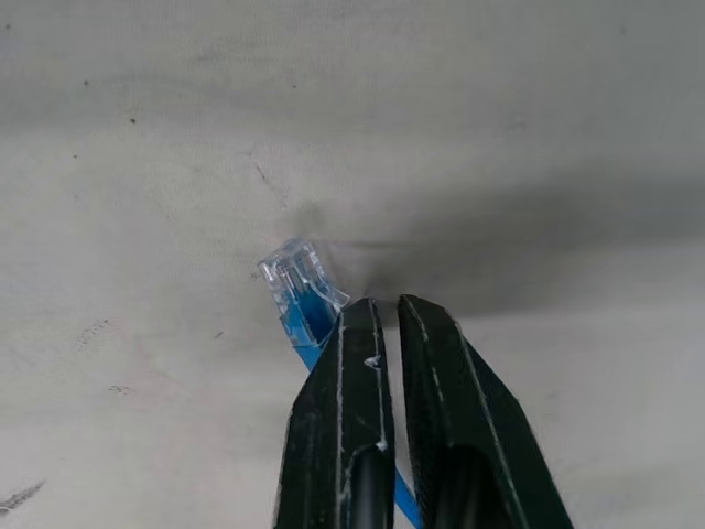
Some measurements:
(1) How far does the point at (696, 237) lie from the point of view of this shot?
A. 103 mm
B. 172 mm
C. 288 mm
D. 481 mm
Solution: A
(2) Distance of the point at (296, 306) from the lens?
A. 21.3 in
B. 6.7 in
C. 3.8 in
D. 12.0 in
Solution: C
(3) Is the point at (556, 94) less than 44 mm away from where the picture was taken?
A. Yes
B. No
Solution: B
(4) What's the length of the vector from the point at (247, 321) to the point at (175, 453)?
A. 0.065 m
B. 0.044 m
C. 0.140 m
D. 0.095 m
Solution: B
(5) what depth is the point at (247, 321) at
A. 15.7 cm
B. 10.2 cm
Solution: B
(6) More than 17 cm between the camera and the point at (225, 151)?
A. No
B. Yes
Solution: A
